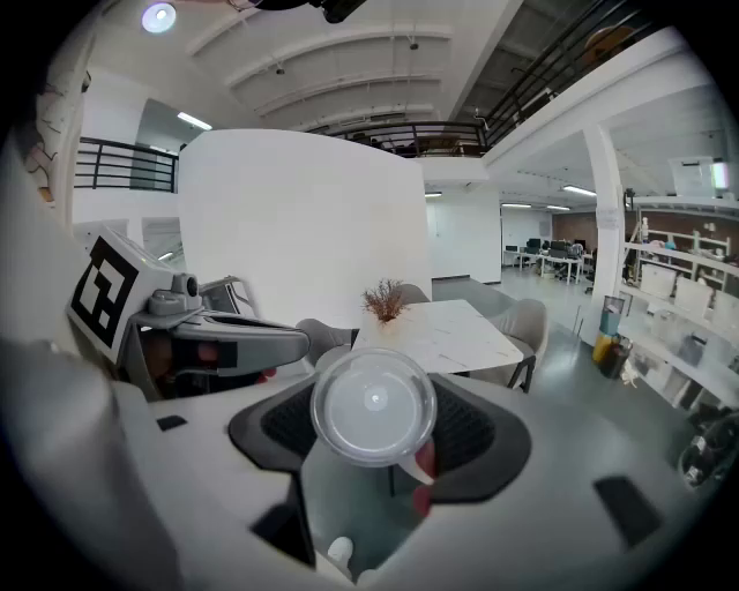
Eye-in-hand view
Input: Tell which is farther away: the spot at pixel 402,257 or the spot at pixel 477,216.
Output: the spot at pixel 477,216
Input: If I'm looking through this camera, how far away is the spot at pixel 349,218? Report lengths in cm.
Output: 174 centimetres
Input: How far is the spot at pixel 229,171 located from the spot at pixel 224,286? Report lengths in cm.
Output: 144 centimetres
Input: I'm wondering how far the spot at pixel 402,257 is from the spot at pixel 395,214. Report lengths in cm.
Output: 47 centimetres
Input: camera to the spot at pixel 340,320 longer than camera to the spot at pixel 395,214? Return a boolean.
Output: true
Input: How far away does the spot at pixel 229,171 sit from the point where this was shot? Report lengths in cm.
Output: 153 centimetres
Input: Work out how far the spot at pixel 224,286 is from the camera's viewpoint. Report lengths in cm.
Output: 166 centimetres
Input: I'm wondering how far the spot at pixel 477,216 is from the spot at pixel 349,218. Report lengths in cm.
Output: 381 centimetres
